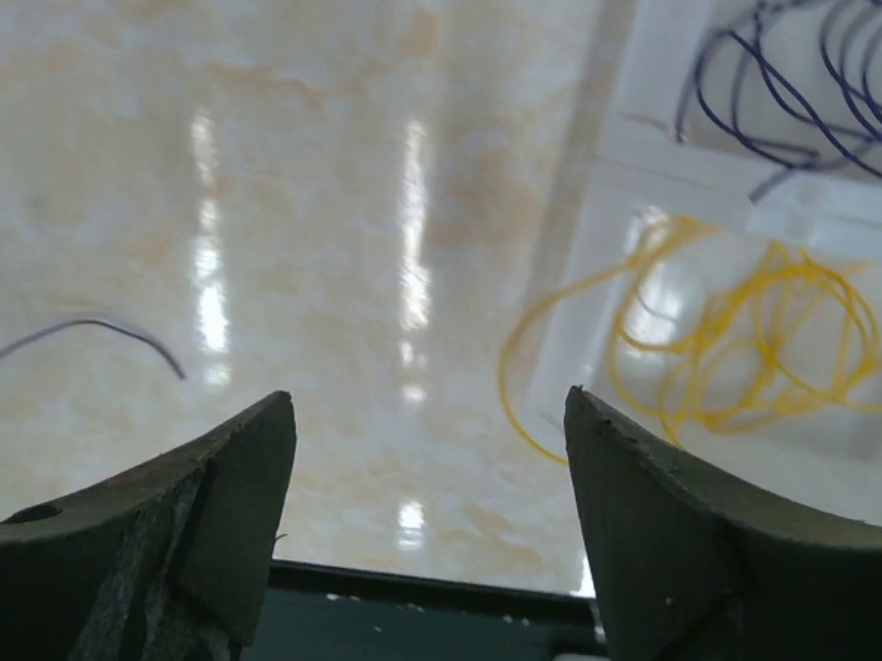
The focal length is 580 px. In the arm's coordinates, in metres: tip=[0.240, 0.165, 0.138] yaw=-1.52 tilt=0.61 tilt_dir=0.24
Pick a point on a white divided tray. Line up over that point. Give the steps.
White divided tray: pixel (841, 462)
Spot straight below the gripper: (470, 294)
Error right in the picture ≈ 0.178 m
Error up in the picture ≈ -0.075 m
Picture right, in the arm's axes = (cos(yaw), sin(yaw)) = (cos(-1.52), sin(-1.52)) = (0.051, -0.999)
Picture up, in the arm's axes = (-sin(yaw), cos(yaw)) = (0.999, 0.051)
Move = error right × picture right + error up × picture up = 0.178 × (0.051, -0.999) + (-0.075) × (0.999, 0.051) = (-0.066, -0.182) m
Target = tip + move = (0.240, 0.165) + (-0.066, -0.182) = (0.174, -0.017) m
Length of the move = √((-0.066)² + (-0.182)²) = 0.194 m
Lined up before the move (within 0.02 m)? 0.194 ≥ 0.02, so no
